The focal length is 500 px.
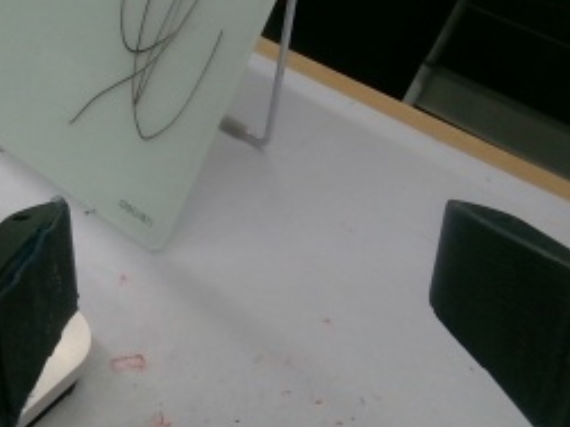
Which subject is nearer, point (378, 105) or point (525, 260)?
point (525, 260)

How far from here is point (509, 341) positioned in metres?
0.082

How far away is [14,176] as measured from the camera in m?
0.256

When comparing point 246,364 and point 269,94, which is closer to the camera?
point 246,364

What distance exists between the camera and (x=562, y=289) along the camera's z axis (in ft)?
0.244

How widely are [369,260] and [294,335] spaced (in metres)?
0.084

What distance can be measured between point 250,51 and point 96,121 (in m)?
0.090

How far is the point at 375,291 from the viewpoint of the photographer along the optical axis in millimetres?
283

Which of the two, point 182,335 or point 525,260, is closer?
point 525,260

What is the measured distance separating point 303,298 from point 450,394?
3.19 inches

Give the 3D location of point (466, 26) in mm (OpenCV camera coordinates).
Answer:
(522, -549, 1530)

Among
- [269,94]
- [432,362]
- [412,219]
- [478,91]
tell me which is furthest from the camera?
[478,91]

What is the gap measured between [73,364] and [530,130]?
65.11 inches

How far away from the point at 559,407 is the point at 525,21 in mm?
1612

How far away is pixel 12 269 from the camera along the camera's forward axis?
68mm

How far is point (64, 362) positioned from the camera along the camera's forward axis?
16.8 centimetres

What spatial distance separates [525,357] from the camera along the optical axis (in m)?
0.079

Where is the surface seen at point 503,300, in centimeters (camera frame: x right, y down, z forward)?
(3.4, 1.4, 8.4)

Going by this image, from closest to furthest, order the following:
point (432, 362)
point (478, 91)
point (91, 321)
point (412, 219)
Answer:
point (91, 321) → point (432, 362) → point (412, 219) → point (478, 91)

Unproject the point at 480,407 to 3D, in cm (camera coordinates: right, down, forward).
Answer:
(9.0, 9.1, 24.5)

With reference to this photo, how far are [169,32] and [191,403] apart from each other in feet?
0.542

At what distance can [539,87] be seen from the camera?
4.992 ft

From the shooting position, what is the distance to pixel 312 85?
478 millimetres
